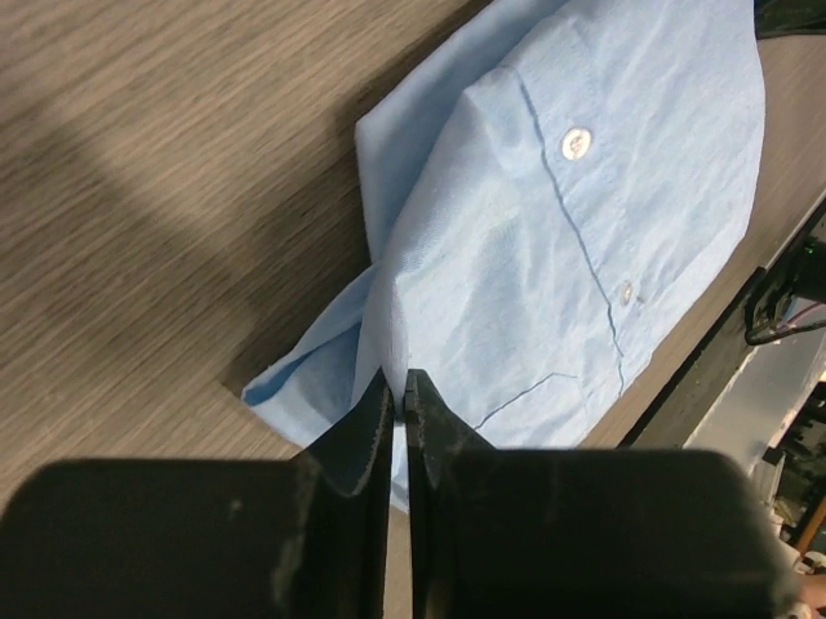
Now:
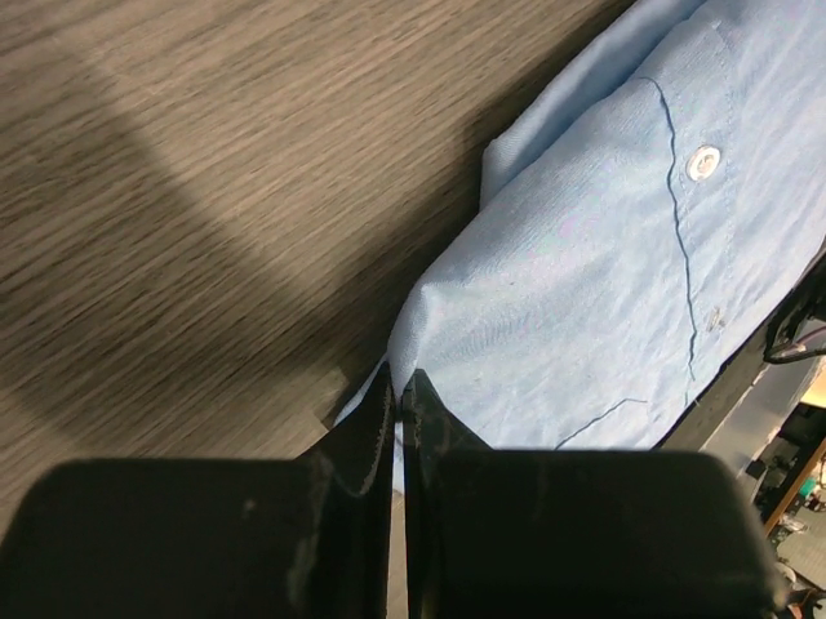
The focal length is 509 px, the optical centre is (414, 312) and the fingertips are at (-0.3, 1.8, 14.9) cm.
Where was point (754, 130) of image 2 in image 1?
[630, 114]
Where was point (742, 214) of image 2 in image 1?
[637, 193]
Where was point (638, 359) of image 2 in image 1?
[555, 330]
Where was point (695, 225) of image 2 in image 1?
[579, 200]
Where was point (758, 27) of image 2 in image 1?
[612, 23]
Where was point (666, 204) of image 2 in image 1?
[544, 181]
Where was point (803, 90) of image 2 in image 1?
[675, 79]
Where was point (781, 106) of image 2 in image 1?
[653, 92]
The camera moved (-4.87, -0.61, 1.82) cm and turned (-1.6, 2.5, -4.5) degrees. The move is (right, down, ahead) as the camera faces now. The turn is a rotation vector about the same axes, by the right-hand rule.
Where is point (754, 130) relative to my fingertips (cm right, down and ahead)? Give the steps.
Same point in image 1: (630, 114)
Lens distortion: small
With the camera's turn undone = (630, 114) rotated by (1.6, -2.5, 4.5) degrees = (622, 118)
Parallax in x = 622 - 754 = -132 px
Pixels from centre = 622 - 414 = 208 px
Depth = (focal length * move right - pixels from centre * move ahead) / parallax = (509 * (-4.87) - 208 * 1.82) / (-132) = (-2478.83 - 378.56) / (-132) = -2857.39 / (-132) = 21.6 cm
Right of the camera: about 14.6 cm
Down from the camera: about -7.9 cm
From the fingertips = (right, down, depth) - fingertips = (14.6, -7.9, 21.6) - (-0.3, 1.8, 14.9) = (14.9, -9.7, 6.7) cm
Between the fingers? no
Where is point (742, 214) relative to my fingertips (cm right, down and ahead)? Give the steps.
Same point in image 1: (637, 193)
Lens distortion: small
With the camera's turn undone = (637, 193) rotated by (1.6, -2.5, 4.5) degrees = (621, 197)
Parallax in x = 621 - 742 = -121 px
Pixels from centre = 621 - 414 = 207 px
Depth = (focal length * move right - pixels from centre * move ahead) / parallax = (509 * (-4.87) - 207 * 1.82) / (-121) = (-2478.83 - 376.74) / (-121) = -2855.57 / (-121) = 23.6 cm
Right of the camera: about 15.5 cm
Down from the camera: about -4.6 cm
From the fingertips = (right, down, depth) - fingertips = (15.5, -4.6, 23.6) - (-0.3, 1.8, 14.9) = (15.8, -6.4, 8.7) cm
Between the fingers? no
